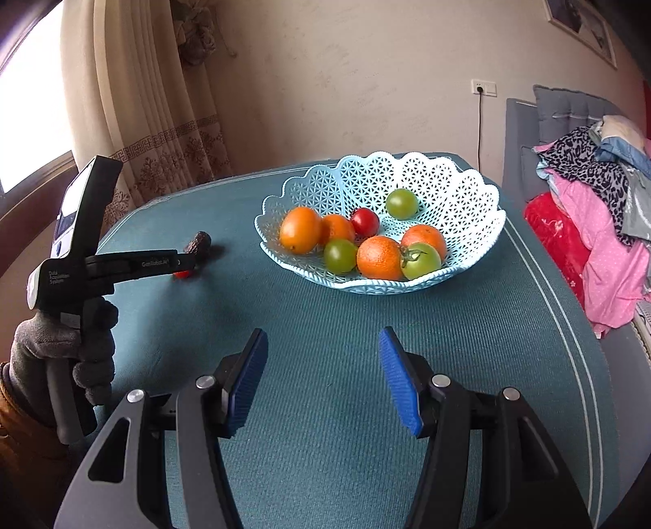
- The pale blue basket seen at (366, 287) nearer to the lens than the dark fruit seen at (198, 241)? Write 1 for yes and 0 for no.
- 1
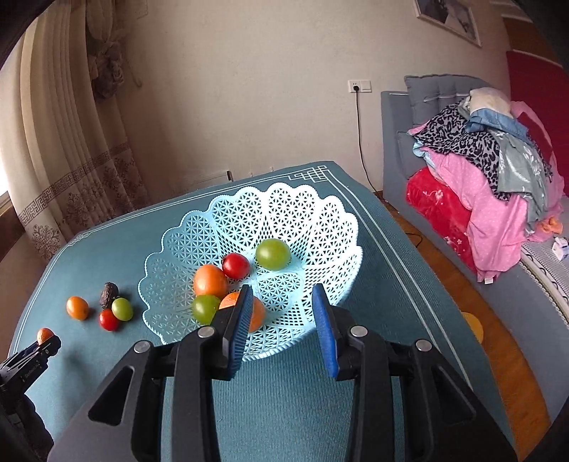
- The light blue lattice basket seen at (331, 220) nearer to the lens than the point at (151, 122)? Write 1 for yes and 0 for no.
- 1
